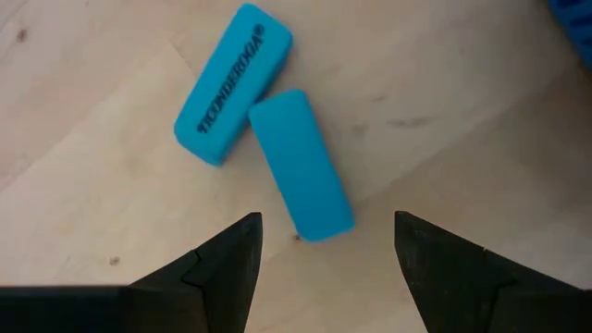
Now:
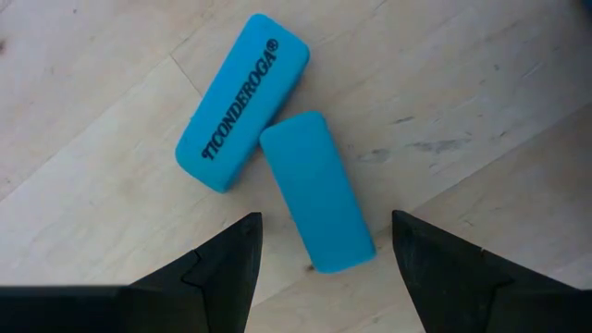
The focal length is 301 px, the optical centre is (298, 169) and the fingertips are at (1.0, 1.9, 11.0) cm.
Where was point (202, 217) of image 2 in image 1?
[197, 189]
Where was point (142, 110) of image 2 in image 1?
[147, 91]
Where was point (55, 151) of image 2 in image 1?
[66, 131]
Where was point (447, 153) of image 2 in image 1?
[418, 129]
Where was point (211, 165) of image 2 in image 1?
[205, 138]
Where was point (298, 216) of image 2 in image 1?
[284, 188]
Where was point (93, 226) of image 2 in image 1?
[102, 198]
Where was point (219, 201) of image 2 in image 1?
[213, 173]
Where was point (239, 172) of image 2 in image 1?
[230, 145]
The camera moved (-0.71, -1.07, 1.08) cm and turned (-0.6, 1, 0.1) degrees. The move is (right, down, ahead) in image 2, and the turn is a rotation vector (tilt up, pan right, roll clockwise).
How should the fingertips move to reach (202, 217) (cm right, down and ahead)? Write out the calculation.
Match in image 1: (197, 189)
Lens distortion: small
Without the rotation = (197, 189) rotated by (0.6, -1, -0.1) degrees = (191, 186)
Disparity in y = 186 - 217 = -31 px
Pixels from centre = 186 - 169 = 17 px
Depth = (focal length * move down - pixels from centre * move ahead) / disparity = (301 * (-1.07) - 17 * 1.08) / (-31) = (-322.07 - 18.36) / (-31) = -340.43 / (-31) = 11.0 cm
Right of the camera = (x - centre x) * depth / focal length = (202 - 298) * 11.0 / 301 = -3.5 cm
Down from the camera = (y - centre y) * depth / focal length = (217 - 169) * 11.0 / 301 = 1.8 cm
Offset = (right, down, depth) - fingertips = (-3.5, 1.8, 11.0) - (1.0, 1.9, 11.0) = (-4.5, -0.1, 0.0) cm
Would the fingertips close on that exact spot? maybe
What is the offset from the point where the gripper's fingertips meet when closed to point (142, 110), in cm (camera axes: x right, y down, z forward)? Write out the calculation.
Match in image 1: (147, 91)
Lens distortion: small
Without the rotation = (147, 91) rotated by (0.6, -1, -0.1) degrees = (140, 87)
Disparity in y = 87 - 110 = -23 px
Pixels from centre = 87 - 169 = -82 px
Depth = (focal length * move down - pixels from centre * move ahead) / disparity = (301 * (-1.07) - (-82) * 1.08) / (-23) = (-322.07 - (-88.56)) / (-23) = -233.51 / (-23) = 10.2 cm
Right of the camera = (x - centre x) * depth / focal length = (142 - 298) * 10.2 / 301 = -5.3 cm
Down from the camera = (y - centre y) * depth / focal length = (110 - 169) * 10.2 / 301 = -2.0 cm
Offset = (right, down, depth) - fingertips = (-5.3, -2.0, 10.2) - (1.0, 1.9, 11.0) = (-6.3, -3.9, -0.8) cm
Would the fingertips close on that exact spot? no
